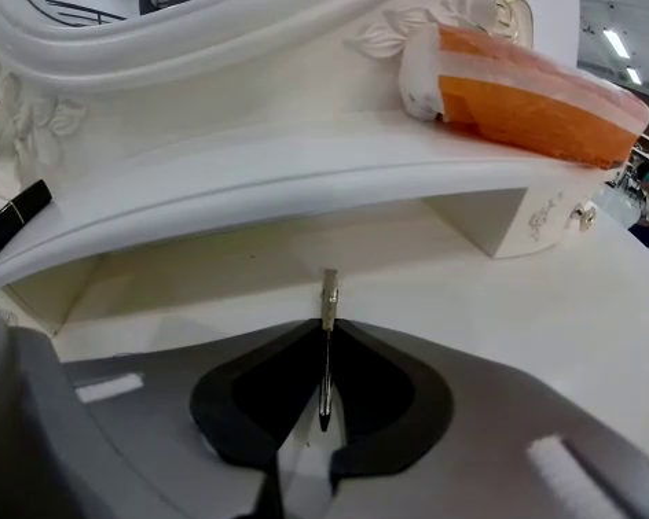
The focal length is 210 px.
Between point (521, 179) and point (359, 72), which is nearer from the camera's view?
point (521, 179)

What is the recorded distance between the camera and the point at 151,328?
4.98 inches

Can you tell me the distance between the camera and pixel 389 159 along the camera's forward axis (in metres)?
0.065

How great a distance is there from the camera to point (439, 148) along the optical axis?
7.0 cm

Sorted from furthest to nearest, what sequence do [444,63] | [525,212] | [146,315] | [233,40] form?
[146,315], [525,212], [233,40], [444,63]

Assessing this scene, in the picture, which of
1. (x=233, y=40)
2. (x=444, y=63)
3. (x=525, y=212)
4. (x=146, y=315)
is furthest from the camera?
(x=146, y=315)

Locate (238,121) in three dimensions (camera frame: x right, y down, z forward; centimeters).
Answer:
(-6.8, -10.5, 13.2)

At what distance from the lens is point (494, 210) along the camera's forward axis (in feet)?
0.399

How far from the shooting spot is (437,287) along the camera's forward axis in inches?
5.29

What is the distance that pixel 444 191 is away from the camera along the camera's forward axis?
6.6cm

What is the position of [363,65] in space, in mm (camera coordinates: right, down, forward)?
(30, -148, 116)

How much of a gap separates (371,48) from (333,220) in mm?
148

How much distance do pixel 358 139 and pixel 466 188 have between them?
5.1cm

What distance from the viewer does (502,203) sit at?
113 millimetres

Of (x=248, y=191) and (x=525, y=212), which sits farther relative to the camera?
(x=525, y=212)

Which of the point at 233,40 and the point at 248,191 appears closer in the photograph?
the point at 248,191

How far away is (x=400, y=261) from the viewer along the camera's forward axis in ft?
0.497

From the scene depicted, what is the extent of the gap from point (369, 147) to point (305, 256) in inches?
4.04

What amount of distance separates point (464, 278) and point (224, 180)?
0.523 ft

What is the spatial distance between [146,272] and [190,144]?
0.124 m

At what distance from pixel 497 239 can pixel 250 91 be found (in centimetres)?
21.6

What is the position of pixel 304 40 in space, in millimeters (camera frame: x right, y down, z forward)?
(-15, -145, 93)

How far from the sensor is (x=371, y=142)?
7.9 cm
